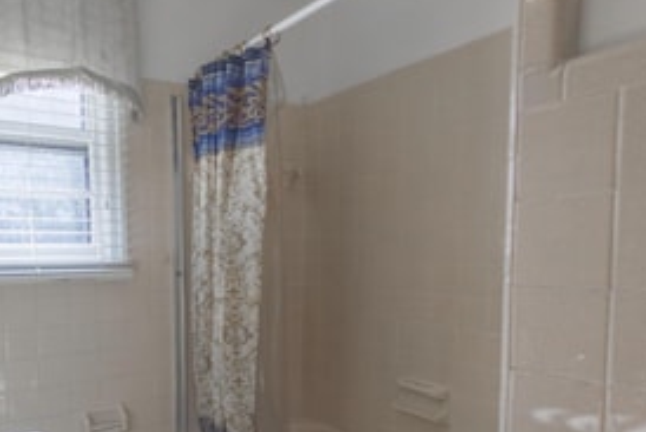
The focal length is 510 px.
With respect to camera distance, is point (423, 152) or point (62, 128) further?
point (423, 152)

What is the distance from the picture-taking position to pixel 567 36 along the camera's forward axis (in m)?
0.75

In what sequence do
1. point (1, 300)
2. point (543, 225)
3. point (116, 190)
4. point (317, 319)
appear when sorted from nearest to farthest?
point (543, 225) < point (1, 300) < point (116, 190) < point (317, 319)

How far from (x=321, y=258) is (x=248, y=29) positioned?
1025 millimetres

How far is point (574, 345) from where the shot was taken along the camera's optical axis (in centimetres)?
70

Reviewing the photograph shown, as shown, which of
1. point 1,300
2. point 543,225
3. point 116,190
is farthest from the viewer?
point 116,190

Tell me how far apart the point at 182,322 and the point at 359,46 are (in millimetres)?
1326

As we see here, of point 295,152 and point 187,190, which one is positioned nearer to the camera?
point 187,190

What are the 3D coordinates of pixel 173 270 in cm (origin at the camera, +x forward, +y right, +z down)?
(191, -61, 22)

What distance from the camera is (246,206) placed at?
5.82 ft

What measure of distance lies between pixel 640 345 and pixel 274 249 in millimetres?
1439

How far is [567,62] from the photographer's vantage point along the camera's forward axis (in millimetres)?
738

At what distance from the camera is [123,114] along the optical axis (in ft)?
5.99

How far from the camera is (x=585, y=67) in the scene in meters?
0.72

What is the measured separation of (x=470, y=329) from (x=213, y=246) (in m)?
0.91

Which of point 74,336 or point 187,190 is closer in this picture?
point 74,336

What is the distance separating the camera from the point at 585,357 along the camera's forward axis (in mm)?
685

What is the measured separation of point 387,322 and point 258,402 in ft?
1.96

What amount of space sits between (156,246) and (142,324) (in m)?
0.31

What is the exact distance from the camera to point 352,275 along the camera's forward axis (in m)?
2.20

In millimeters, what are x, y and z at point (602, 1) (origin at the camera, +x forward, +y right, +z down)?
(746, 306, -238)

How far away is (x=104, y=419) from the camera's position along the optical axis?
5.48 feet

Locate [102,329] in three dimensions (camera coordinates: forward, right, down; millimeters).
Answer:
(1711, -829, 421)
